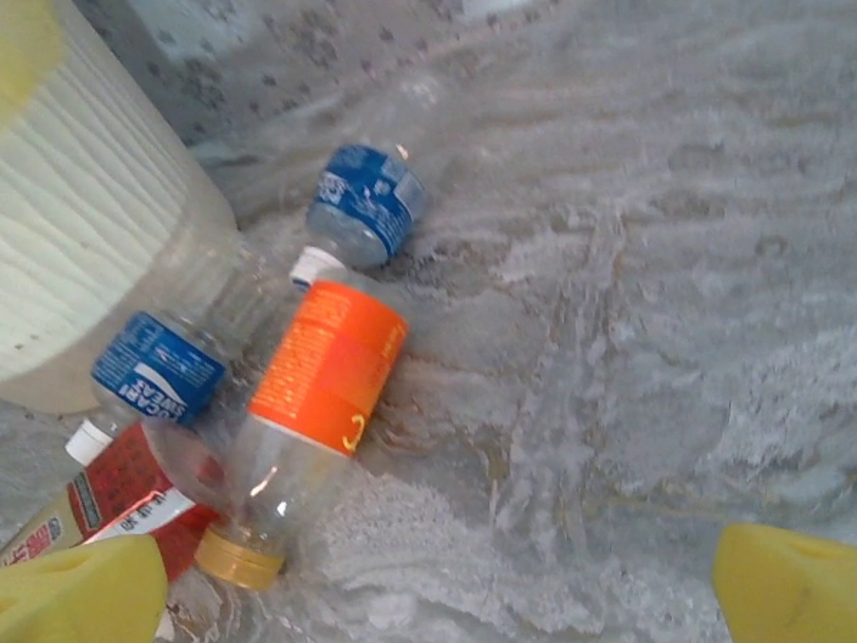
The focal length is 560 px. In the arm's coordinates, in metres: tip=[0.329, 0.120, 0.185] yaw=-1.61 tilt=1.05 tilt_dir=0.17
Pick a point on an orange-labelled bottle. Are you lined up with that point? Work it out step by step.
Orange-labelled bottle: at (323, 366)
Where the gripper would land if lowered vertically: (582, 640)
Offset right in the image ≈ -0.096 m
Offset up in the image ≈ 0.116 m
Image right, in the arm's axes = (cos(yaw), sin(yaw)) = (cos(-1.61), sin(-1.61)) = (-0.039, -0.999)
Image up, in the arm's axes = (-sin(yaw), cos(yaw)) = (0.999, -0.039)
Move = offset right × image right + offset up × image up = -0.096 × (-0.039, -0.999) + 0.116 × (0.999, -0.039) = (0.120, 0.091) m
Goal = tip + move = (0.329, 0.120) + (0.120, 0.091) = (0.449, 0.211) m
Length of the move = √(0.120² + 0.091²) = 0.151 m
Lined up (within 0.02 m)? 0.151 ≥ 0.02, so no
